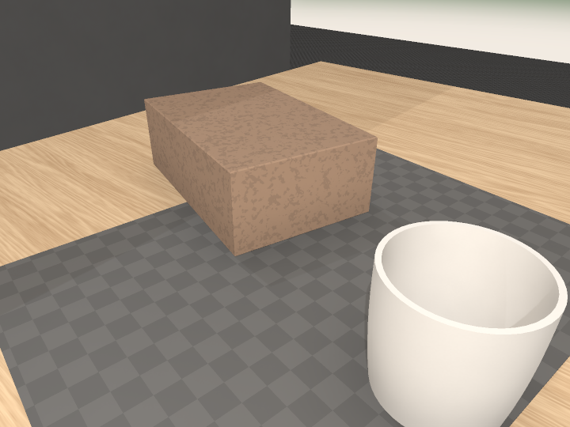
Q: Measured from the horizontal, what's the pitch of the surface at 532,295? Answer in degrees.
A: 89
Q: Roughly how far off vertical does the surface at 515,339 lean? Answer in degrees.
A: 0
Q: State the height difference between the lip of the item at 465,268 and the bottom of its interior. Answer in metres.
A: 0.063
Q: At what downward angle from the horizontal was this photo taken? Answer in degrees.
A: 31
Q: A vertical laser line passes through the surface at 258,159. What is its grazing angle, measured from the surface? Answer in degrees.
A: 90
